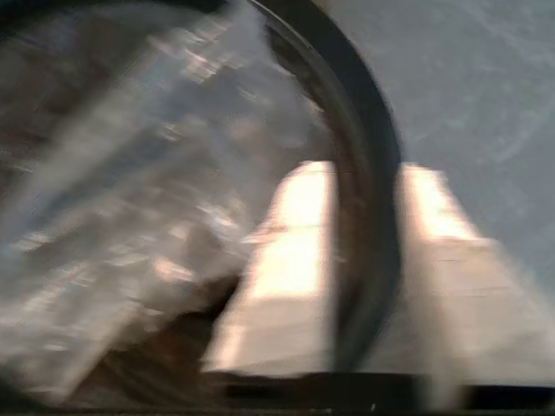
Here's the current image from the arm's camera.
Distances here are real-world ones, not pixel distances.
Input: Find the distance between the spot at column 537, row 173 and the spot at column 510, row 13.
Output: ~0.208 m
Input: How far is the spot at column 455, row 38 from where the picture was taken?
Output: ~0.491 m
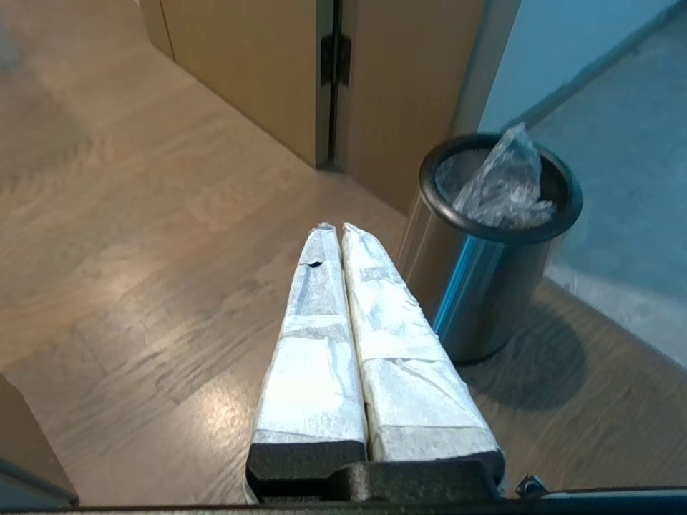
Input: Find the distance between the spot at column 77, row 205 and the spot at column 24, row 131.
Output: ~0.369 m
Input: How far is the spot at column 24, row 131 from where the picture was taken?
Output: ~1.182 m
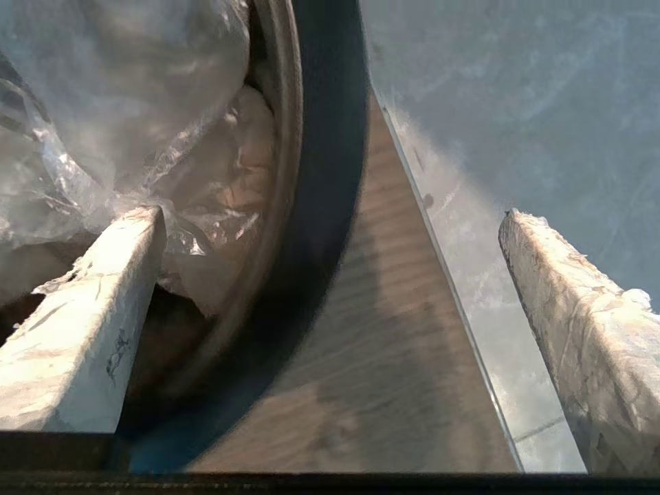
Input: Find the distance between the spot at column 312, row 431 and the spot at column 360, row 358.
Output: ~0.091 m
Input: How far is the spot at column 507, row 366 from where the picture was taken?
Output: ~0.488 m
